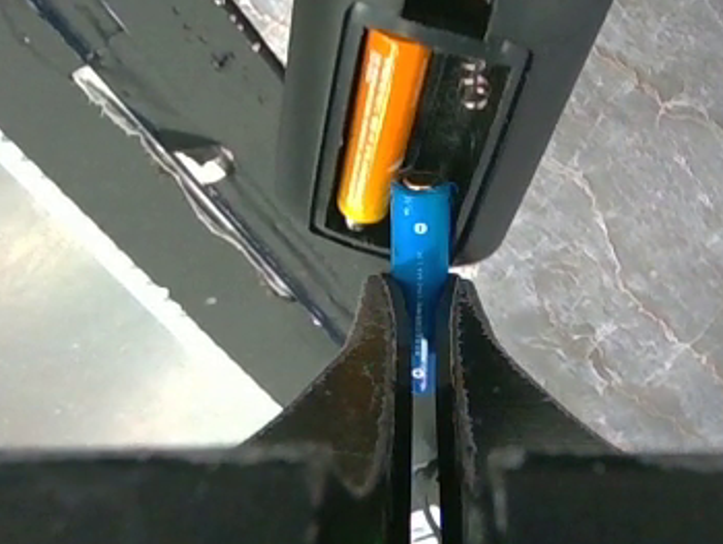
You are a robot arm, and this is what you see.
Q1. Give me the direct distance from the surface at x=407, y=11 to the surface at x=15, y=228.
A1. I get 309 mm.

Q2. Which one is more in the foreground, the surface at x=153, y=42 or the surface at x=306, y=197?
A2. The surface at x=306, y=197.

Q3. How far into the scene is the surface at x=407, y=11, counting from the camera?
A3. Roughly 109 mm from the viewpoint.

